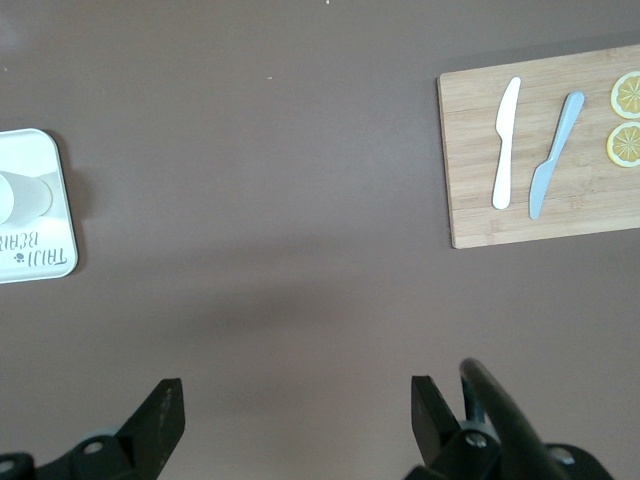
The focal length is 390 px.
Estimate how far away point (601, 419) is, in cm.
57.2
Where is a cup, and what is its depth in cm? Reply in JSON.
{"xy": [25, 195], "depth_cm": 51.7}
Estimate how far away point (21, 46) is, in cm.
54.8
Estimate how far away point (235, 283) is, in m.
0.575
